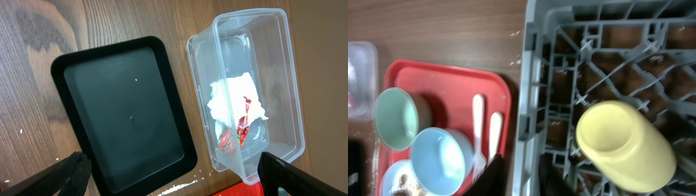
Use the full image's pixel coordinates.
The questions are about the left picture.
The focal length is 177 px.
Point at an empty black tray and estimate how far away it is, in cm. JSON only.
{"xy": [125, 109], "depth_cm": 33.5}
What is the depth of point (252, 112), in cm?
42.5
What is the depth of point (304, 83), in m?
0.534
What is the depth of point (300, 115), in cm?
38.2
